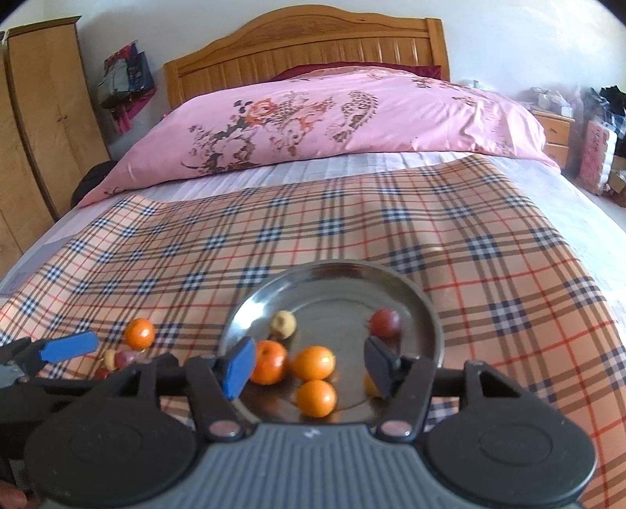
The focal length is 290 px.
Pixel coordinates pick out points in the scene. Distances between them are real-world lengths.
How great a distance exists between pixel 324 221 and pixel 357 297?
171 millimetres

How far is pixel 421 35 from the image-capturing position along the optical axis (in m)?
1.304

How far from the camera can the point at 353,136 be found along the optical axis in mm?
735

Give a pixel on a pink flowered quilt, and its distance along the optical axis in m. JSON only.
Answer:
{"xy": [333, 114], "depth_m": 0.739}

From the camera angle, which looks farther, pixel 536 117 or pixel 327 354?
pixel 536 117

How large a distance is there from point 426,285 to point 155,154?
0.885 metres

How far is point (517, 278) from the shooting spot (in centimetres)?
27.2

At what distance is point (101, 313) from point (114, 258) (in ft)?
0.625

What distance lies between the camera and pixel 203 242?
48.9cm

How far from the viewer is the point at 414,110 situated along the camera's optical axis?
73.4 centimetres

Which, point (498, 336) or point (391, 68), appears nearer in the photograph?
point (498, 336)

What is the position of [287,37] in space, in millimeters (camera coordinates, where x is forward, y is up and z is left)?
(1430, 1534, 162)

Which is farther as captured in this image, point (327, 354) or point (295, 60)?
point (295, 60)

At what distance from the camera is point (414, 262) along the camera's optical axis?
333 mm

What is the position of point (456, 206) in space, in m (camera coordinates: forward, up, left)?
(0.406, 0.105, -0.222)

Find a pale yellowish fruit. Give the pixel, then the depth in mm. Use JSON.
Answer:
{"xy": [284, 324], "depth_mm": 289}

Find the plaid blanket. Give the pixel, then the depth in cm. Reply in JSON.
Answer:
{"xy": [489, 274], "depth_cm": 28.8}

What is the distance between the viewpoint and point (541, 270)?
26.2 cm

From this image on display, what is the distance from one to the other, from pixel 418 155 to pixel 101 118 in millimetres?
2571

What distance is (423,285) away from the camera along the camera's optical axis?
308 mm

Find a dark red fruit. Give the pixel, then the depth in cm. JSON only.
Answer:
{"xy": [385, 322], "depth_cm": 27.2}

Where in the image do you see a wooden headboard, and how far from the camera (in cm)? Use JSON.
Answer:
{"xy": [313, 43], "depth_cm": 144.4}
